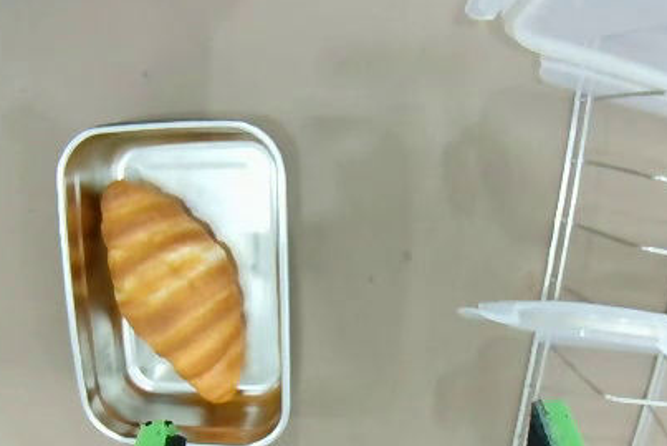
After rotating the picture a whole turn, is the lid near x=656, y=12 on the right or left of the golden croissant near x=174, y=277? Right.
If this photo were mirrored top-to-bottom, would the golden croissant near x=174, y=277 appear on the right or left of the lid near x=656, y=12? Left.
